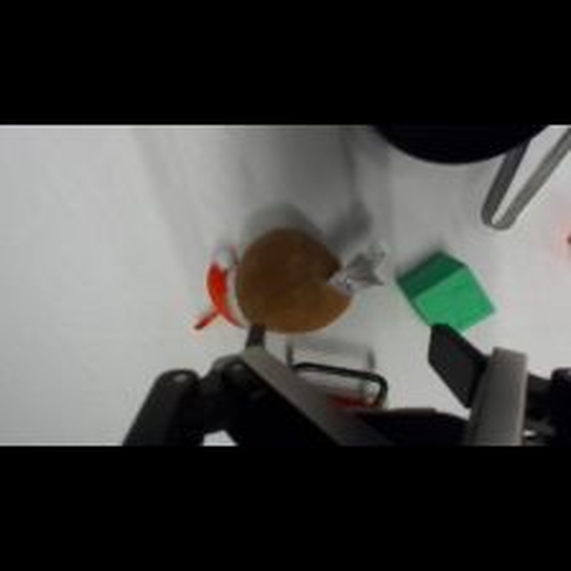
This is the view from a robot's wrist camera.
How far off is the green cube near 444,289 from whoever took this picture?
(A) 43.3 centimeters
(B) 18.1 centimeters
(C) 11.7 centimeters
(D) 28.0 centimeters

D

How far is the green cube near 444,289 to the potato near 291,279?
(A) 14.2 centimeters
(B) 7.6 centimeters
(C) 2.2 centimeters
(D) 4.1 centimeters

A

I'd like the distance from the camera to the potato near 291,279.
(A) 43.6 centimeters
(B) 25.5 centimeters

B

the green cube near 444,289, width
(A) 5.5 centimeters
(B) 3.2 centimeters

A

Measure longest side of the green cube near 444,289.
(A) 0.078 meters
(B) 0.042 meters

A

